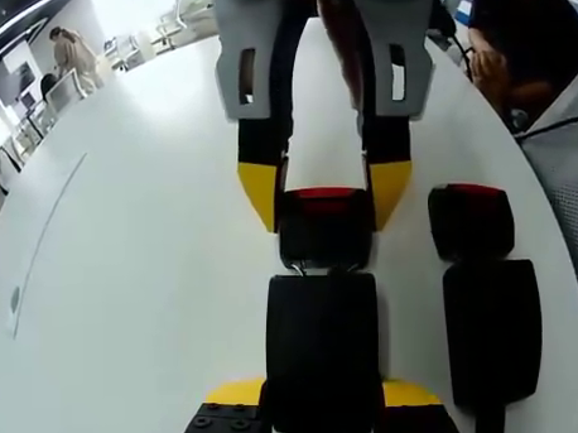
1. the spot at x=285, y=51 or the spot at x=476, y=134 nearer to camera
the spot at x=285, y=51
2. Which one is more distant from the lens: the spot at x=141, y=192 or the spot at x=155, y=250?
the spot at x=141, y=192
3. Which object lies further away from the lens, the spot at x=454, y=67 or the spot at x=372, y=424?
the spot at x=454, y=67
